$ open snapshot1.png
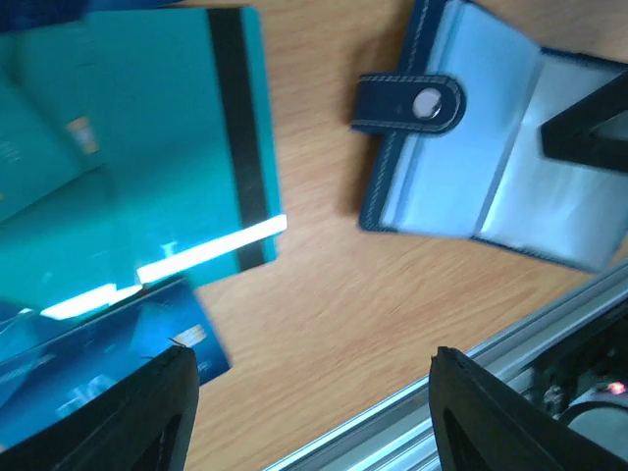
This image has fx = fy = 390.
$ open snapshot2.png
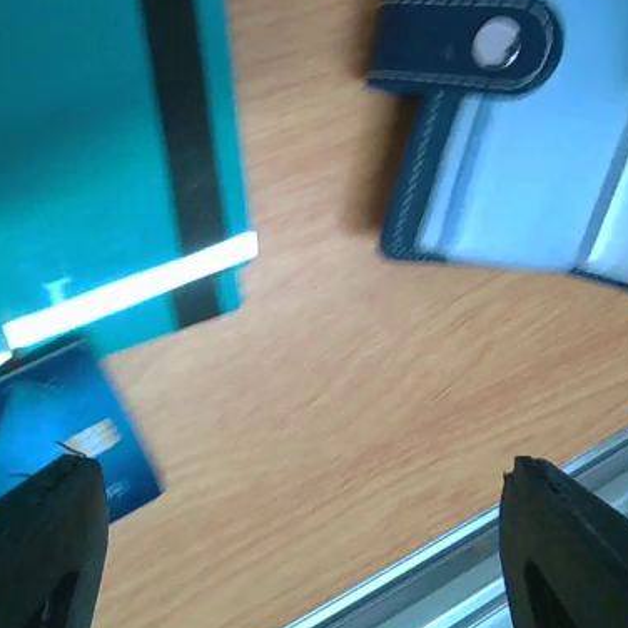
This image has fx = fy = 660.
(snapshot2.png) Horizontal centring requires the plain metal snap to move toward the left.
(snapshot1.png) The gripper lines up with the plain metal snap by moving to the right.
